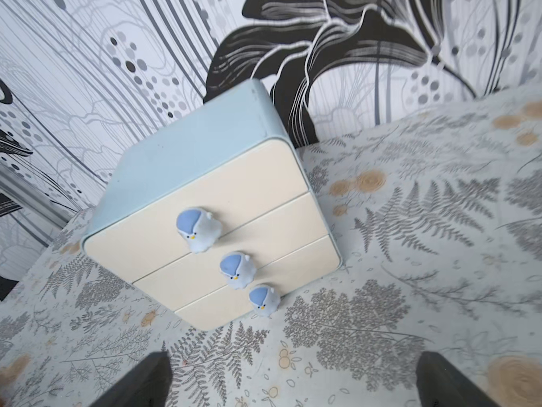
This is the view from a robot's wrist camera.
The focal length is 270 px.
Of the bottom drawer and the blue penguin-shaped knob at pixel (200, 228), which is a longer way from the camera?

The bottom drawer.

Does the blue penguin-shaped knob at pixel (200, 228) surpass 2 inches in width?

No.

